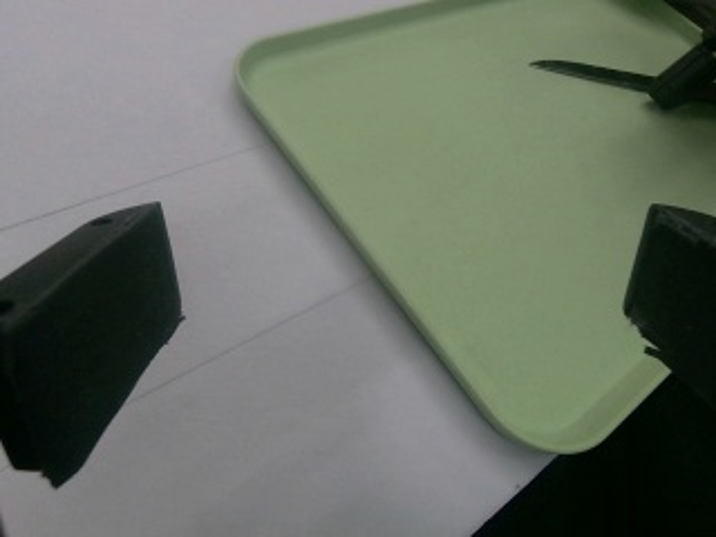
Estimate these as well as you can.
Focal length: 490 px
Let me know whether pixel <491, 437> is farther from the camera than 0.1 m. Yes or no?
Yes.

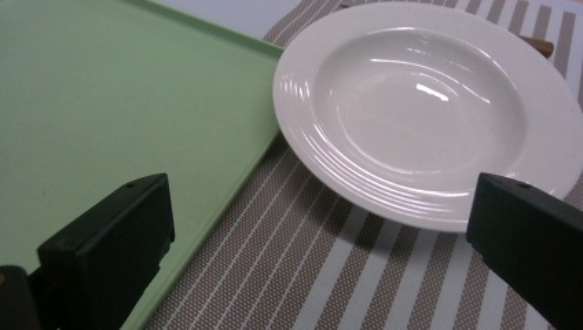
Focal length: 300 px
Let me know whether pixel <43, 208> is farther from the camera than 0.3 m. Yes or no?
No.

